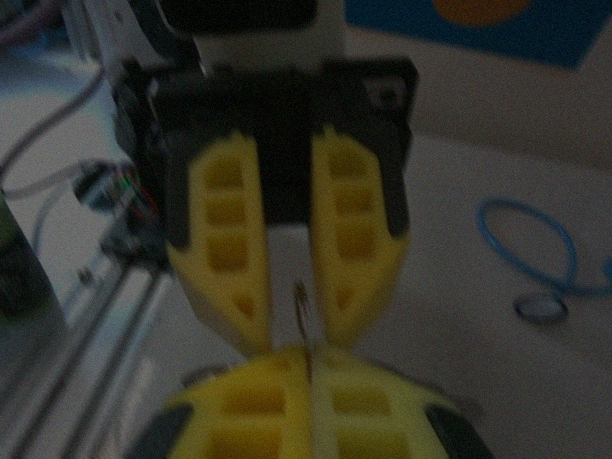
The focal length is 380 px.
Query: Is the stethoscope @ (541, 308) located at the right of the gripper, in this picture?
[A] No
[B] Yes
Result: [B] Yes
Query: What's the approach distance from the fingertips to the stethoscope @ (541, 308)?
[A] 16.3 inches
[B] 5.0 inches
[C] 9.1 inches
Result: [C] 9.1 inches
